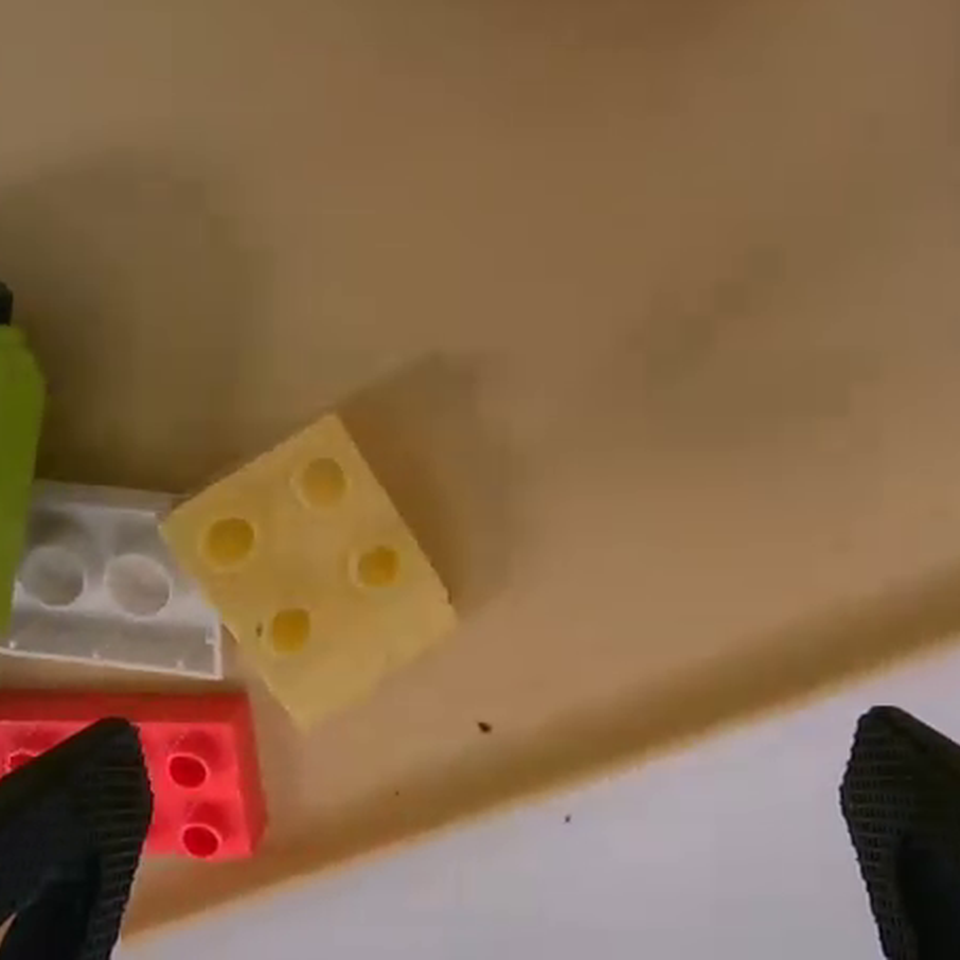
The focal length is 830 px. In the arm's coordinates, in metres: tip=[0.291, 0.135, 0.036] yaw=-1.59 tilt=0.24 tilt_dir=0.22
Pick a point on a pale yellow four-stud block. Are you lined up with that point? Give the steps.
Pale yellow four-stud block: pixel (314, 562)
Going straight down, the gripper lands at: (517, 567)
Offset right in the picture ≈ -0.032 m
Offset up in the picture ≈ 0.009 m
Picture right, in the arm's axes = (cos(yaw), sin(yaw)) = (cos(-1.59), sin(-1.59)) = (-0.019, -1.000)
Picture up, in the arm's axes = (-sin(yaw), cos(yaw)) = (1.000, -0.019)
Move = offset right * picture right + offset up * picture up = -0.032 * (-0.019, -1.000) + 0.009 * (1.000, -0.019) = (0.010, 0.032) m
Target = tip + move = (0.291, 0.135) + (0.010, 0.032) = (0.301, 0.167) m
Length of the move = sqrt(0.010^2 + 0.032^2) = 0.034 m
Lined up (within 0.02 m)? 0.034 >= 0.02, so no
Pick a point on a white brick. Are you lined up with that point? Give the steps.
White brick: pixel (115, 579)
Going straight down, the gripper lands at: (517, 567)
Offset right in the picture ≈ -0.074 m
Offset up in the picture ≈ 0.000 m
Picture right, in the arm's axes = (cos(yaw), sin(yaw)) = (cos(-1.59), sin(-1.59)) = (-0.019, -1.000)
Picture up, in the arm's axes = (-sin(yaw), cos(yaw)) = (1.000, -0.019)
Move = offset right * picture right + offset up * picture up = -0.074 * (-0.019, -1.000) + 0.000 * (1.000, -0.019) = (0.001, 0.074) m
Target = tip + move = (0.291, 0.135) + (0.001, 0.074) = (0.292, 0.209) m
Length of the move = sqrt(0.001^2 + 0.074^2) = 0.074 m
Lined up (within 0.02 m)? 0.074 >= 0.02, so no
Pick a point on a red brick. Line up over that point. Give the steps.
Red brick: pixel (202, 772)
Going straight down, the gripper lands at: (517, 567)
Offset right in the picture ≈ -0.062 m
Offset up in the picture ≈ -0.042 m
Picture right, in the arm's axes = (cos(yaw), sin(yaw)) = (cos(-1.59), sin(-1.59)) = (-0.019, -1.000)
Picture up, in the arm's axes = (-sin(yaw), cos(yaw)) = (1.000, -0.019)
Move = offset right * picture right + offset up * picture up = -0.062 * (-0.019, -1.000) + (-0.042) * (1.000, -0.019) = (-0.041, 0.063) m
Target = tip + move = (0.291, 0.135) + (-0.041, 0.063) = (0.250, 0.198) m
Length of the move = sqrt((-0.041)^2 + 0.063^2) = 0.075 m
Already lined up (within 0.02 m)? 0.075 >= 0.02, so no
